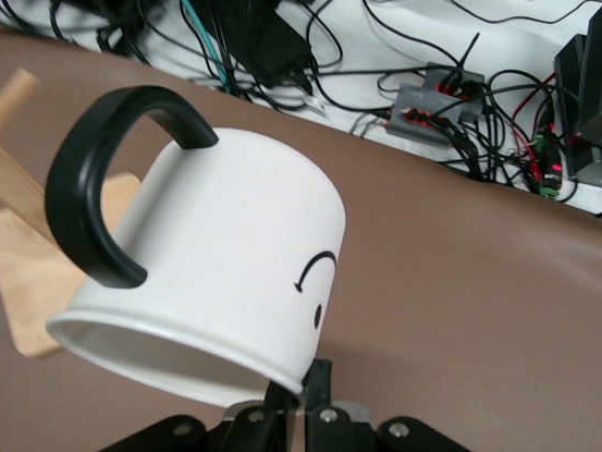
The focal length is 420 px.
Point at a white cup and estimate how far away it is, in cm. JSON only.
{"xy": [198, 305], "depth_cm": 11.4}
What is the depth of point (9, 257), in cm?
43.1
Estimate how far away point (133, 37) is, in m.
0.556
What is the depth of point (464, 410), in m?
0.477
